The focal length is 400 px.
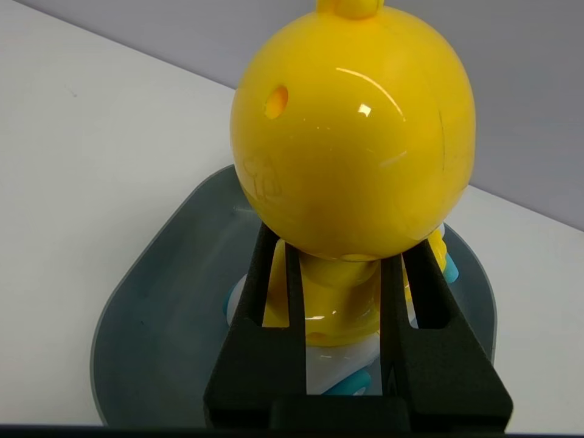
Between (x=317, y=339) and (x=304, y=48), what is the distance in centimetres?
7.7

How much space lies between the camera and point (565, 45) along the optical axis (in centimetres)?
16.1

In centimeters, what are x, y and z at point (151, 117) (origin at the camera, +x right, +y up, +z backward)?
(-8.3, 6.1, -23.6)

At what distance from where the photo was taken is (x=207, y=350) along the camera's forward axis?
150mm

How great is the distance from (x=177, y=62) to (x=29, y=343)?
192 millimetres

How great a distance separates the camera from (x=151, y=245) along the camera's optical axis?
159mm

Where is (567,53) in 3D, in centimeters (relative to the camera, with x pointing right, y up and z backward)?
(11.6, 7.0, -16.3)

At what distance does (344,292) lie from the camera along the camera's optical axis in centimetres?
11.1

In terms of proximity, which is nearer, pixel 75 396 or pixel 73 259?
pixel 75 396

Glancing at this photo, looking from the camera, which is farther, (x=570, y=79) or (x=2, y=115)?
(x=2, y=115)

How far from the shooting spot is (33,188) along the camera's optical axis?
0.641 feet

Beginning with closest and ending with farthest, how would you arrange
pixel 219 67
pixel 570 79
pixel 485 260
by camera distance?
pixel 570 79, pixel 485 260, pixel 219 67

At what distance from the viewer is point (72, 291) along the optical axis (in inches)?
6.61

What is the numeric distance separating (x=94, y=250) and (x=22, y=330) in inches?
1.64

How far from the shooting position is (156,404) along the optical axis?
0.137m

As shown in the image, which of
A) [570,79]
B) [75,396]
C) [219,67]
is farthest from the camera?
[219,67]

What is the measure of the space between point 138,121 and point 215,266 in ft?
0.367

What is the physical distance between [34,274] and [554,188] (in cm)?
26.1

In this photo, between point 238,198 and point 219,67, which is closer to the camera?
point 238,198

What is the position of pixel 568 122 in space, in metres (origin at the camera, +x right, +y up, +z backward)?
(0.131, 0.046, -0.183)

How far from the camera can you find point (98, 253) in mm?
179

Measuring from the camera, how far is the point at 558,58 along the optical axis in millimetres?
166

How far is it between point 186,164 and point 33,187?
0.245ft
